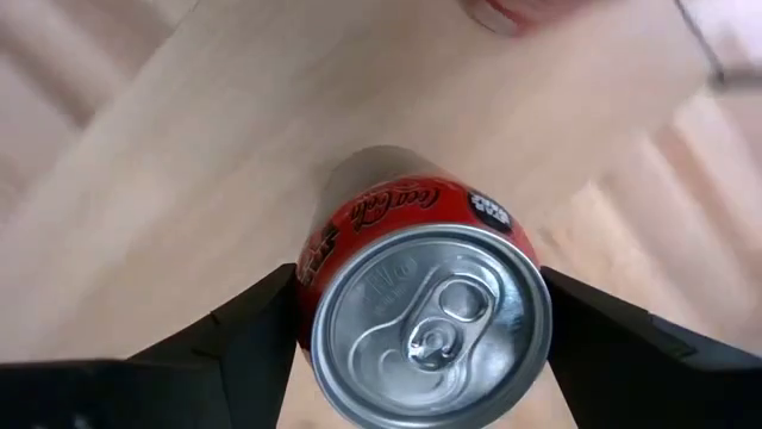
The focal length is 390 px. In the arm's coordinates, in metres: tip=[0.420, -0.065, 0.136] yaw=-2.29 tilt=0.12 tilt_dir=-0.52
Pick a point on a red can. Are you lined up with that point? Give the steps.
Red can: at (423, 286)
Spot straight below the gripper: (424, 281)
Gap right in the image: about -0.003 m
Gap up in the image: about 0.011 m
Image right, in the arm's axes = (cos(yaw), sin(yaw)) = (cos(-2.29), sin(-2.29)) = (-0.659, -0.752)
Image up, in the arm's axes = (-sin(yaw), cos(yaw)) = (0.752, -0.659)
Move = gap right * image right + gap up * image up = -0.003 * (-0.659, -0.752) + 0.011 * (0.752, -0.659) = (0.010, -0.005) m
Target = tip + move = (0.420, -0.065) + (0.010, -0.005) = (0.430, -0.070) m
Distance to move = sqrt(0.010^2 + (-0.005)^2) = 0.011 m
Lined up (within 0.02 m)? 0.011 < 0.02, so yes
